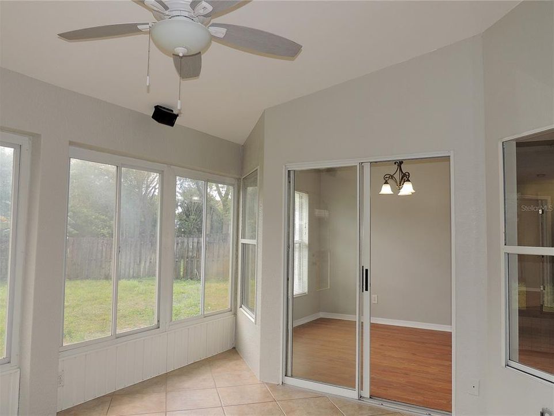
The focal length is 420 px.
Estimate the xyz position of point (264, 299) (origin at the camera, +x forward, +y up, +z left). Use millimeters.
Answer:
(4144, -898, 128)

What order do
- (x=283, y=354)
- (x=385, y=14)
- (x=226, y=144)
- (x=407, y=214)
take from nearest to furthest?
(x=385, y=14)
(x=283, y=354)
(x=226, y=144)
(x=407, y=214)

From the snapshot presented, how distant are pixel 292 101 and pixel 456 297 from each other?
7.56ft

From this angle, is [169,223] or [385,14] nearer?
[385,14]

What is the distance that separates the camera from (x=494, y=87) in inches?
122

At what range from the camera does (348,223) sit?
151 inches

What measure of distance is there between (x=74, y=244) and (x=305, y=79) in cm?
246

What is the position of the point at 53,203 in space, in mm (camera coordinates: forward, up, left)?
(3296, 39, 1758)

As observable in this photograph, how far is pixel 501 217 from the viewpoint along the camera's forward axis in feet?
9.82

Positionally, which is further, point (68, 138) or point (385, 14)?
point (68, 138)

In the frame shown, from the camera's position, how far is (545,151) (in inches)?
107

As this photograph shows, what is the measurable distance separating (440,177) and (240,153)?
286 centimetres

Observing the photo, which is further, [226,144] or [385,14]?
[226,144]

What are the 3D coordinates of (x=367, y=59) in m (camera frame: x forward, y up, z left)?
(3.48, 1.23, -0.75)

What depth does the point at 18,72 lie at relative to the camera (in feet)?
10.0

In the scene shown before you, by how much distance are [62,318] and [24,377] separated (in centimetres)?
50

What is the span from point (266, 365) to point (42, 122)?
2.91m

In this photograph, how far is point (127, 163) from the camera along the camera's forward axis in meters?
3.99

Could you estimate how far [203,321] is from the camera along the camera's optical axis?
4761 mm

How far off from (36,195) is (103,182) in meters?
0.67

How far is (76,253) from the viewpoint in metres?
3.60

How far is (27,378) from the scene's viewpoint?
10.2 ft

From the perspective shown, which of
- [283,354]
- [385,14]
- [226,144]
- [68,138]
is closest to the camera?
[385,14]
